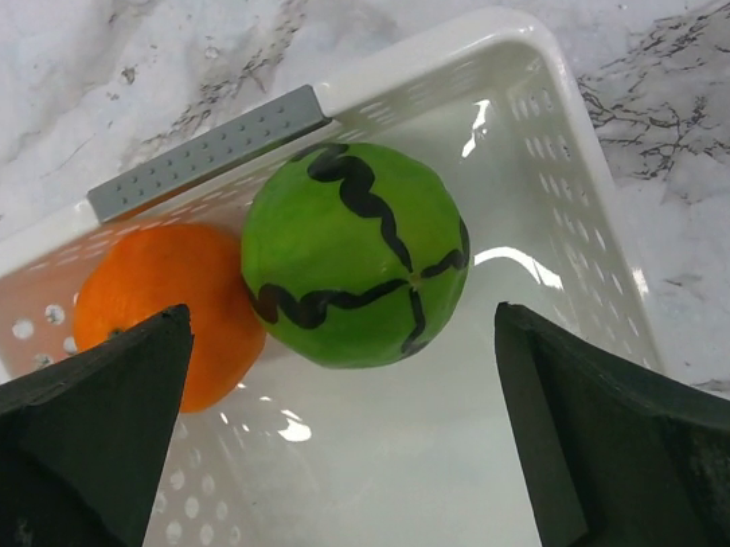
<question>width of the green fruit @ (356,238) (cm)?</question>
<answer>7.3 cm</answer>
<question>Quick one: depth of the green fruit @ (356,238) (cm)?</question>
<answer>15.3 cm</answer>
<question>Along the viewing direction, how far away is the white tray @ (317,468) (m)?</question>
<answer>0.263 m</answer>
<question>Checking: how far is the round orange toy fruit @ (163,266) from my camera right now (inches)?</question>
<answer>7.3 in</answer>
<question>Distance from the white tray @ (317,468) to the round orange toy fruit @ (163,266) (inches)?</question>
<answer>5.5 in</answer>
